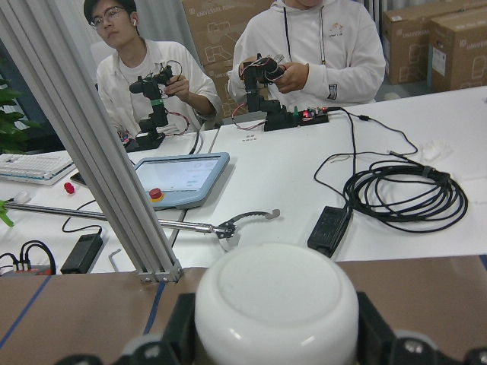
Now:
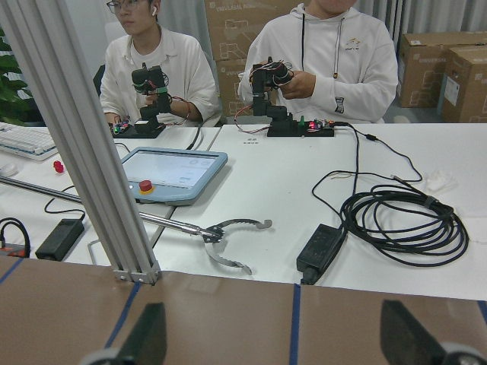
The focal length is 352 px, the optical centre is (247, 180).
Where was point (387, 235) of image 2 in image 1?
[390, 208]
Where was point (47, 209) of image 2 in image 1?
[65, 229]
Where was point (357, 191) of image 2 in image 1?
[357, 170]
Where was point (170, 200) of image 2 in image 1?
[180, 204]
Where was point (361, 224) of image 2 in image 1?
[364, 201]
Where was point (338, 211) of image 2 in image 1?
[341, 192]
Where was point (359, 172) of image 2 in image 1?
[357, 152]
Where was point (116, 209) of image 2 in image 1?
[134, 215]
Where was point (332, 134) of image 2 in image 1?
[327, 120]
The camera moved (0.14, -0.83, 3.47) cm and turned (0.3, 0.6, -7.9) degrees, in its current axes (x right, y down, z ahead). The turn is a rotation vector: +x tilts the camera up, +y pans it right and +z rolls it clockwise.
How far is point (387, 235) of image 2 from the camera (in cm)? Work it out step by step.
Match in image 1: (390, 208)
Lens distortion: small
With the camera's turn undone = (390, 208) rotated by (-0.3, -0.6, 7.9) degrees = (381, 229)
Parallax in x = 381 - 387 = -6 px, too small to triangulate
Depth ≈ 66.6 cm
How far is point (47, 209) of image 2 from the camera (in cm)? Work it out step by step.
Match in image 1: (65, 229)
Lens distortion: small
With the camera's turn undone = (65, 229) rotated by (-0.3, -0.6, 7.9) degrees = (55, 205)
Parallax in x = 55 - 47 = 8 px, too small to triangulate
Depth ≈ 85.1 cm
